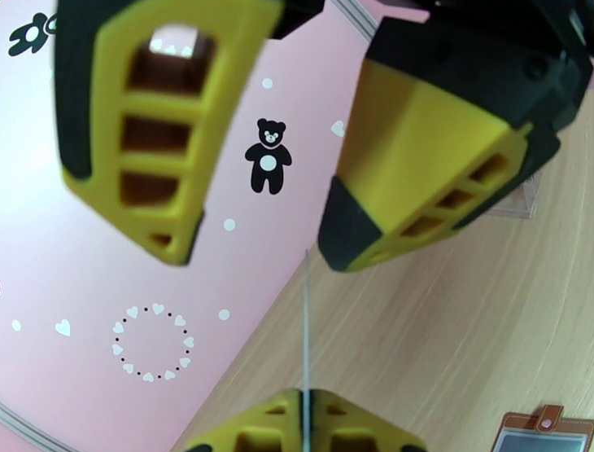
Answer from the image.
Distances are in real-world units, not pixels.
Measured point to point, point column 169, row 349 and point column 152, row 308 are 9 centimeters apart.
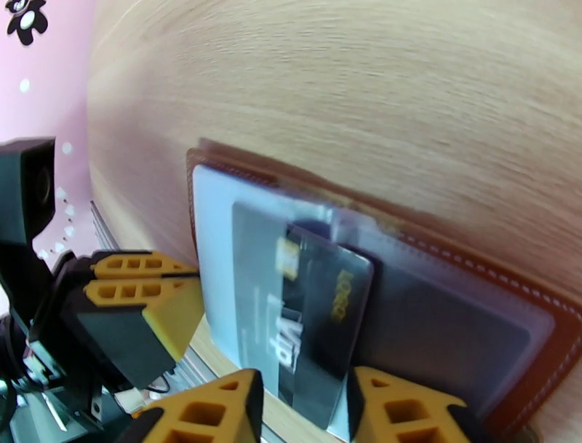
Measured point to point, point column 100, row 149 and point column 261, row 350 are 35 centimeters apart.
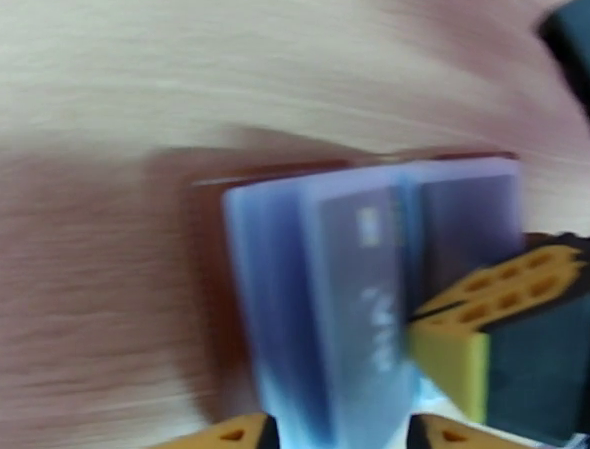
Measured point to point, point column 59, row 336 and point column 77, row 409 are 2 centimeters apart.
